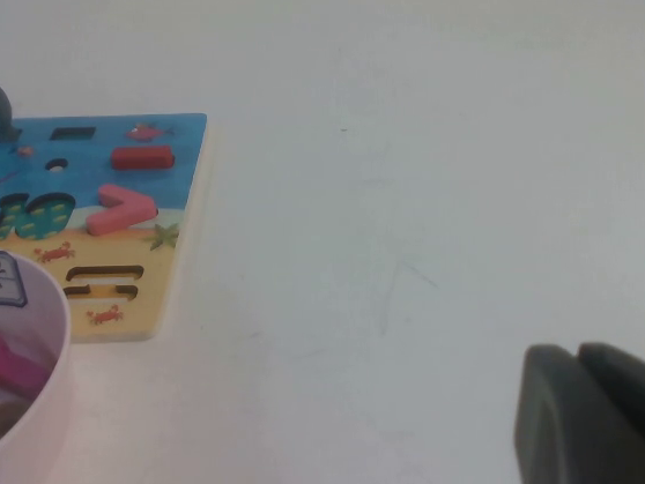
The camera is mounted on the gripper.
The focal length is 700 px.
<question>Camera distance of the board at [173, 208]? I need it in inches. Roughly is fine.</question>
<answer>Around 14 inches.</answer>
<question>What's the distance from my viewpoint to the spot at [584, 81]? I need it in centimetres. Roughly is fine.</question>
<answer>Looks like 43 centimetres.</answer>
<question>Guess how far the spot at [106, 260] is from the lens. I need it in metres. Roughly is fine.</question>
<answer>The spot at [106, 260] sits about 0.33 metres away.</answer>
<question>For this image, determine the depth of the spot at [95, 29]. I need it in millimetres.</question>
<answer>Estimated at 535 millimetres.</answer>
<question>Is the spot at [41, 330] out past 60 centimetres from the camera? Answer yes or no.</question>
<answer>no</answer>
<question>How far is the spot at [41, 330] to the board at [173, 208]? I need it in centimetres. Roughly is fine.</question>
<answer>It comes to 10 centimetres.</answer>
